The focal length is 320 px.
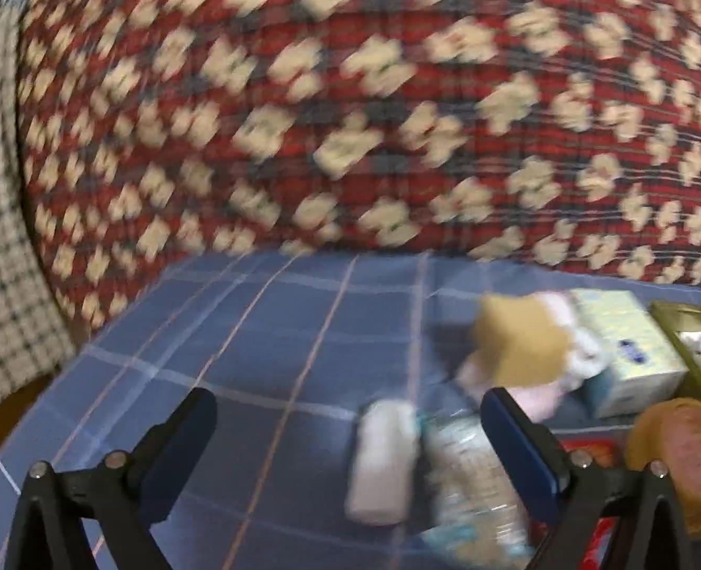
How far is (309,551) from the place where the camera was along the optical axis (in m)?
0.131

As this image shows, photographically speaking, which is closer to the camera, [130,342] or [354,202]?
[130,342]

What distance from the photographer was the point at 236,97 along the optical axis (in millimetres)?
341

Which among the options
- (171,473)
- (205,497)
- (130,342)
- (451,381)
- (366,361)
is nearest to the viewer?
(171,473)

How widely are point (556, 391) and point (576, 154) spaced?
30.9 cm

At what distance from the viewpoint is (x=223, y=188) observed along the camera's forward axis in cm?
42.8

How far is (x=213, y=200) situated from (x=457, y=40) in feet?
1.314

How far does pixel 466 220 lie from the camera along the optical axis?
0.396 metres

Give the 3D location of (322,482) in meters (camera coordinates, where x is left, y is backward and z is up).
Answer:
(0.017, -0.172, -0.122)

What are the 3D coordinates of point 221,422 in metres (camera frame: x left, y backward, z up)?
(0.096, -0.211, -0.102)

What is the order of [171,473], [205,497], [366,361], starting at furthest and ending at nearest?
[366,361] > [205,497] > [171,473]

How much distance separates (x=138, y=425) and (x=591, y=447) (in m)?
0.328

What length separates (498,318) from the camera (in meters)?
0.197

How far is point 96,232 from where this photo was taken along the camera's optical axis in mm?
506

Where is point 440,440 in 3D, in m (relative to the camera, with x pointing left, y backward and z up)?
(-0.053, -0.166, -0.089)

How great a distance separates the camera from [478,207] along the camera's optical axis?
0.382 meters

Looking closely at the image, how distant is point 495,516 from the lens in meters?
0.119

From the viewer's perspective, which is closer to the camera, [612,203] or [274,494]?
[274,494]

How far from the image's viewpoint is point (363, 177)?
0.383 meters

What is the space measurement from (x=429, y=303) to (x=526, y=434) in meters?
0.273

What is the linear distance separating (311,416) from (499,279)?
0.294 metres

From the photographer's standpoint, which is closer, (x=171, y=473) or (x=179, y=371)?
(x=171, y=473)

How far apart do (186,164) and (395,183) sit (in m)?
0.304
